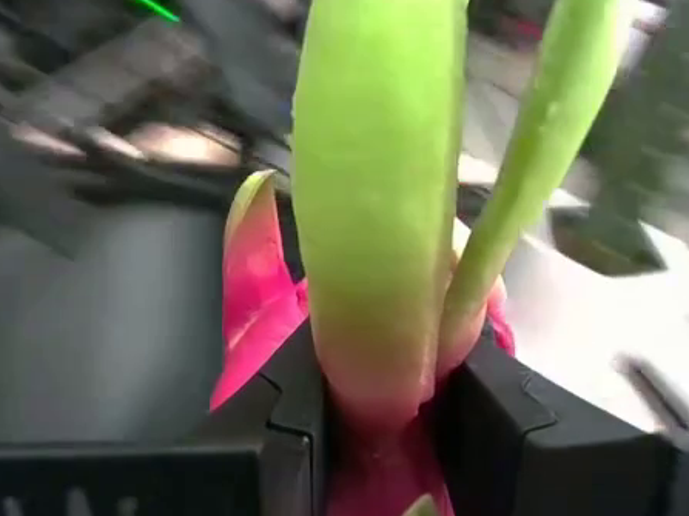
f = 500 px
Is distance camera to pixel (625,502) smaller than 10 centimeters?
yes
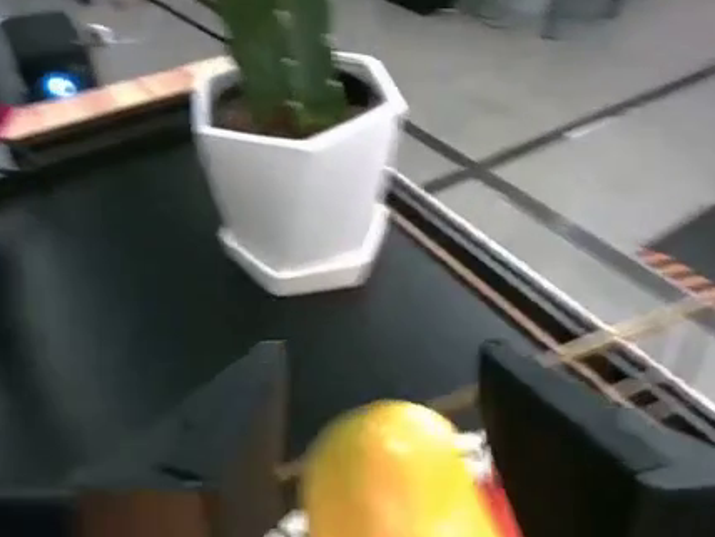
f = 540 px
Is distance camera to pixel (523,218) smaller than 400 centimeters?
yes
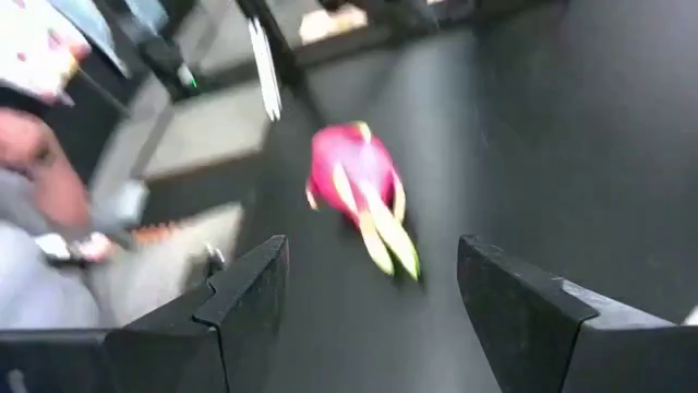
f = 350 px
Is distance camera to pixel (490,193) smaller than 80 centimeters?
yes
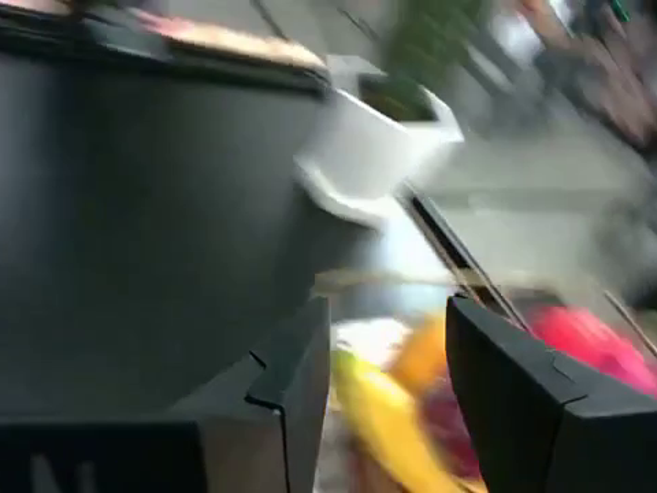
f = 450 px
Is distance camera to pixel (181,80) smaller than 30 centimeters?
no
